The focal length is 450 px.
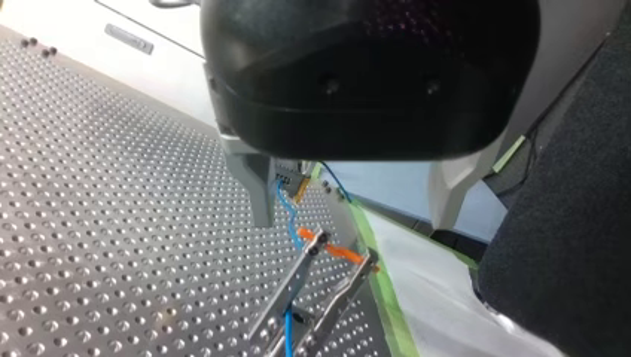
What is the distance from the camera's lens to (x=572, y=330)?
0.746 metres

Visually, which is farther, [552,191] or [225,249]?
[552,191]

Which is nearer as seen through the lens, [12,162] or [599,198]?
[12,162]

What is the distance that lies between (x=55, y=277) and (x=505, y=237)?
2.338ft

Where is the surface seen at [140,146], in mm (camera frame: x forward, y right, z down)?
(577, -229, -59)

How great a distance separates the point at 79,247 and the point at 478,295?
2.224 feet

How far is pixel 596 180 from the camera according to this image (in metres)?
0.742

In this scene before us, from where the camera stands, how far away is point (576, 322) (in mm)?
741

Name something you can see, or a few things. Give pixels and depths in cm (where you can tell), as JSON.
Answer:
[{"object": "thin metal post", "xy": [301, 271], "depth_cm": 19.2}, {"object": "blue cable", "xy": [292, 226]}]

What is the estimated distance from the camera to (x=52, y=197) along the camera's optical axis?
394 mm

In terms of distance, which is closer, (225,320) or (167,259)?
(225,320)

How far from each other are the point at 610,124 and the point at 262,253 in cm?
62.2

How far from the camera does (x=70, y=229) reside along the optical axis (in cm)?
36.8

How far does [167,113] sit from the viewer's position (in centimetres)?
73.9

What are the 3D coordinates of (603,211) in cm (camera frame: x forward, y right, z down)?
(72.9, 45.4, 3.1)

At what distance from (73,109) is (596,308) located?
0.815 meters

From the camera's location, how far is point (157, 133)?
0.643m

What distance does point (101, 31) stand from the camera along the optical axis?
3.639ft
